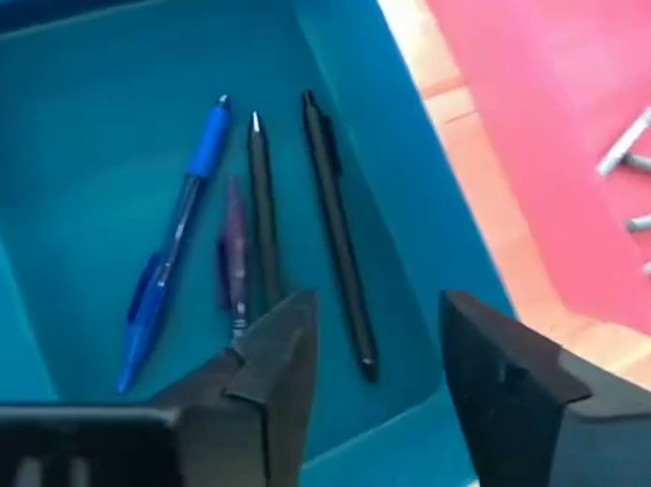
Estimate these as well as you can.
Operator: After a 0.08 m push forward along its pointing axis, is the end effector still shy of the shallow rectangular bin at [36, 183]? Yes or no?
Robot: yes
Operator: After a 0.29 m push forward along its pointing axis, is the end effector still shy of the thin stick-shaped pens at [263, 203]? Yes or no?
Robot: no
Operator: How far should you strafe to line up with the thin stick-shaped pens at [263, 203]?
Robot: Approximately 0.050 m left.
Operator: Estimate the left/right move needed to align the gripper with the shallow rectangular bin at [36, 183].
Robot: Should be 0.150 m left.
